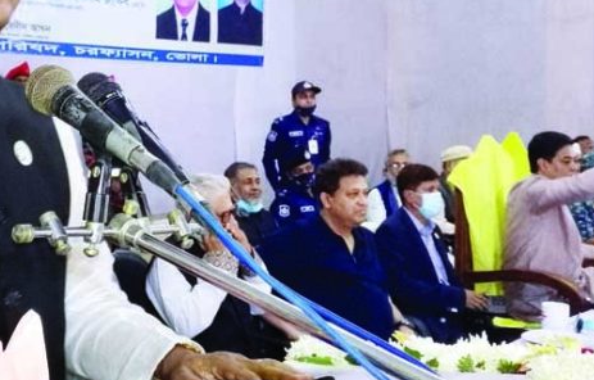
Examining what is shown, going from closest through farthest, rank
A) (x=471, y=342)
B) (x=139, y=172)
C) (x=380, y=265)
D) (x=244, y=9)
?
(x=139, y=172), (x=471, y=342), (x=380, y=265), (x=244, y=9)

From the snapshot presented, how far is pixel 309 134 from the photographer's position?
7.81 meters

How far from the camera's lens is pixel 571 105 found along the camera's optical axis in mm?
9365

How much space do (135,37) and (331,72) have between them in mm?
2942

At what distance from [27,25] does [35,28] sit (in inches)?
2.7

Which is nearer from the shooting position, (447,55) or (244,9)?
(244,9)

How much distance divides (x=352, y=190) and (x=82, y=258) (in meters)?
2.22

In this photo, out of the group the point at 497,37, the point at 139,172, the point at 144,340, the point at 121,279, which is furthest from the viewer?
the point at 497,37

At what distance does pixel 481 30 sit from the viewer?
9.72 m

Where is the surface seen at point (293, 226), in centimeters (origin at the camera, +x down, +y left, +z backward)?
(15, 2, -392)

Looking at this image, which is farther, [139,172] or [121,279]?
[121,279]

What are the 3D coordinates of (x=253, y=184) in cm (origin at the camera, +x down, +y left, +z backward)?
(-4, 27, -587)

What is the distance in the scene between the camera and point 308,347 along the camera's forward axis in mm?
1883

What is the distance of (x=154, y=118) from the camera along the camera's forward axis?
676cm

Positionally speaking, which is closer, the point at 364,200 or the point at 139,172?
the point at 139,172

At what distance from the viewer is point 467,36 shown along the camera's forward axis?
980 centimetres

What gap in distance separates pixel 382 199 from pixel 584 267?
261 cm

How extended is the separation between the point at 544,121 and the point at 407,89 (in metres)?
1.37

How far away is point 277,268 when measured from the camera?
3844 mm

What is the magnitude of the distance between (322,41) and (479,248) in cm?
465

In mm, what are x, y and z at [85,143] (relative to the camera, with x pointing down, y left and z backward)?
(-52, 235, -1057)

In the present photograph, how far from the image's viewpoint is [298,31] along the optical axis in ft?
27.6

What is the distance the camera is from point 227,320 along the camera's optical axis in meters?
3.45
